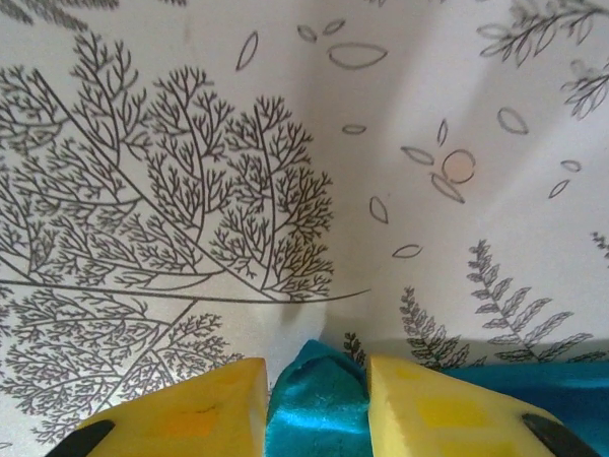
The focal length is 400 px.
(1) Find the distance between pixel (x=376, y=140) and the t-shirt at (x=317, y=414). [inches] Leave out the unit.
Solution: 2.6
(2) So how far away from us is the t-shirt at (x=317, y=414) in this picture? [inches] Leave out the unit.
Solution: 3.7
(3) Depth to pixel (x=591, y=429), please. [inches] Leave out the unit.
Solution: 3.8
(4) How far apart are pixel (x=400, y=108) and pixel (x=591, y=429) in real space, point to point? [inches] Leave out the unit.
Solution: 3.7
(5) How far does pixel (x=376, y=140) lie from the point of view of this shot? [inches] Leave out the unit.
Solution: 3.2
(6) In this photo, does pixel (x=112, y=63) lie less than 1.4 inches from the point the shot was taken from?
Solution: No.
